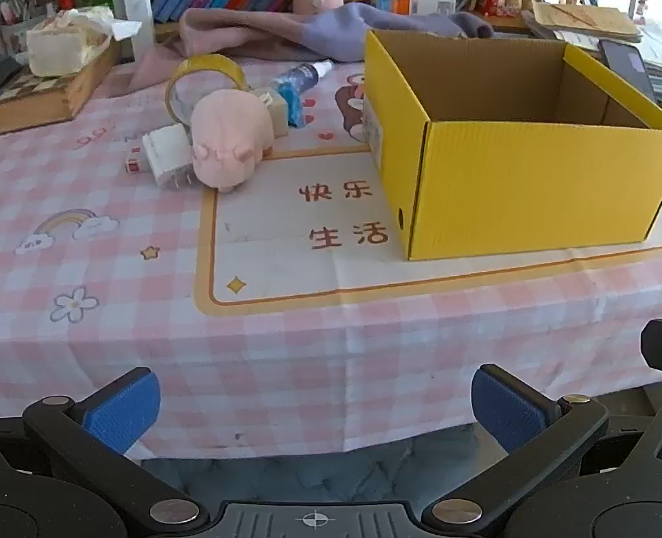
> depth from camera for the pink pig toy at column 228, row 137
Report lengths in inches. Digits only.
15.7
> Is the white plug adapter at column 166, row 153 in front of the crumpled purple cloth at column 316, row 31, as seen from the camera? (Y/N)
Y
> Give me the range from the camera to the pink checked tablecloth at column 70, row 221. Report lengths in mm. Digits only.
404
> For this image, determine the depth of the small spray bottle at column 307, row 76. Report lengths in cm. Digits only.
58.4
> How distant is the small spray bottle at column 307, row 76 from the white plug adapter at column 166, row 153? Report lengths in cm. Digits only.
24.3
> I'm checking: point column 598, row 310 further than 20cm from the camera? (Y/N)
Y
